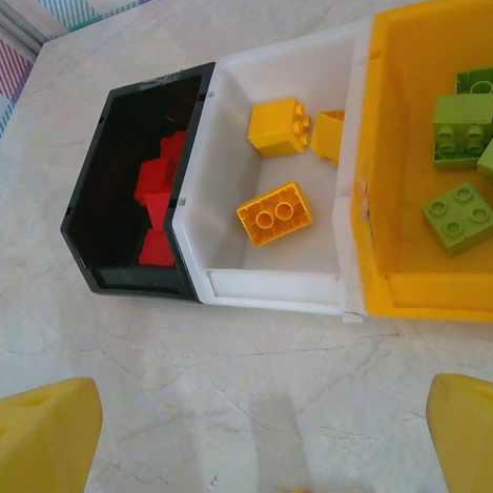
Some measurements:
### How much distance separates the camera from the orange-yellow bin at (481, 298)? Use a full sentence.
The z-distance from the camera to the orange-yellow bin at (481, 298) is 20.5 cm.

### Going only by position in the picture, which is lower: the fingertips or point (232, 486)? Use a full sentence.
Point (232, 486) is lower in the picture.

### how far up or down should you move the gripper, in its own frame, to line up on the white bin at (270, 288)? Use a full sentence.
The gripper's vertical error to the white bin at (270, 288), expressed in its own frame, is 7.2 cm down.

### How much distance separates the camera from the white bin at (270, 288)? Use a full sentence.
The z-distance from the camera to the white bin at (270, 288) is 26.6 cm.

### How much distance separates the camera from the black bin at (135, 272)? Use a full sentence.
The z-distance from the camera to the black bin at (135, 272) is 32.9 cm.

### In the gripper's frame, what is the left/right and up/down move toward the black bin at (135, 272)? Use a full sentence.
The in-plane displacement from the gripper axis to the black bin at (135, 272) amounts to 9.9 cm left and 9.5 cm down.

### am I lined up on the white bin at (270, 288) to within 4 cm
No.

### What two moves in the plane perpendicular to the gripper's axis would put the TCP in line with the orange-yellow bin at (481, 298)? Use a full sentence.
Aligning the claw with the orange-yellow bin at (481, 298) in the end effector's frame takes 11.1 cm right and 4.3 cm down.

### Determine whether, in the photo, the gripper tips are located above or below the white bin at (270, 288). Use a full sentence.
In the photo, the gripper tips are below the white bin at (270, 288).

